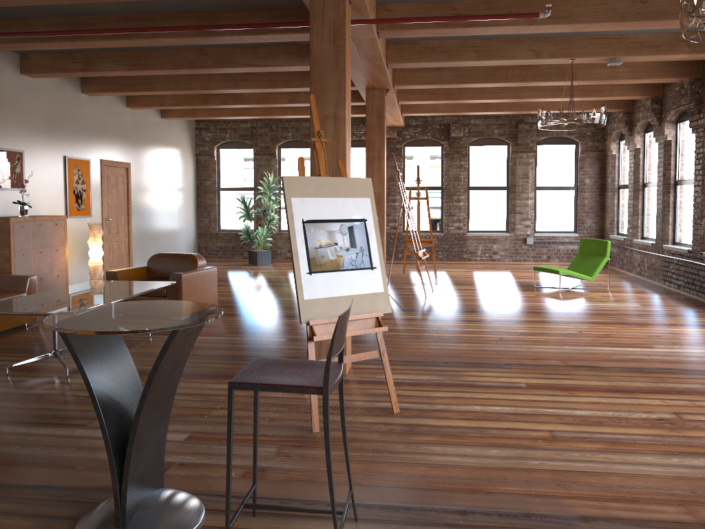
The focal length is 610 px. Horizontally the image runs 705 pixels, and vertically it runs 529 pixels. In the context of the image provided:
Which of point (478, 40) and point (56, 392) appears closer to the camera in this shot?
point (56, 392)

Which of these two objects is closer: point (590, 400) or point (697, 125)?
point (590, 400)

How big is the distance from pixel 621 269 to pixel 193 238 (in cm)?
940

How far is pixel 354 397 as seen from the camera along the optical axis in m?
4.37

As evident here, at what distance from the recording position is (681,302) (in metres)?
8.43

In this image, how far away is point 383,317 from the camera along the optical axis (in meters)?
7.36

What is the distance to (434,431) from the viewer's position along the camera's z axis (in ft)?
12.2

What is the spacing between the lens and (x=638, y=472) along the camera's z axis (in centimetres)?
315

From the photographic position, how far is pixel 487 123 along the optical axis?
13616mm

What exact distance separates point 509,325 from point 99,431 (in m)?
4.59

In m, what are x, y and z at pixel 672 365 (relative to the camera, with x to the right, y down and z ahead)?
(2.74, 1.10, 5.21)

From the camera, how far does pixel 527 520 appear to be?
268cm

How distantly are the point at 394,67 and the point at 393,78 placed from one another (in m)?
1.25

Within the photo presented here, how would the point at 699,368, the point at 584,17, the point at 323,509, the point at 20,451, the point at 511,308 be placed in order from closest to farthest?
the point at 323,509 → the point at 20,451 → the point at 699,368 → the point at 584,17 → the point at 511,308

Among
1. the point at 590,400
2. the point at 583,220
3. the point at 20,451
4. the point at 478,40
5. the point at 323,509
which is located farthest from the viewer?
the point at 583,220

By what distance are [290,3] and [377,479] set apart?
475cm

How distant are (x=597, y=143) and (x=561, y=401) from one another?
410 inches

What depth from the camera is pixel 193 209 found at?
567 inches

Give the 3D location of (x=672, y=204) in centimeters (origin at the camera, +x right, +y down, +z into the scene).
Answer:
(523, -51, 998)

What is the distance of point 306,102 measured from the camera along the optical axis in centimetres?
1072

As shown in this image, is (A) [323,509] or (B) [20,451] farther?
(B) [20,451]

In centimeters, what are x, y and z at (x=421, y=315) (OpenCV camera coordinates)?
(85, 97, 753)

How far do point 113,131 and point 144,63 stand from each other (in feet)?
10.2
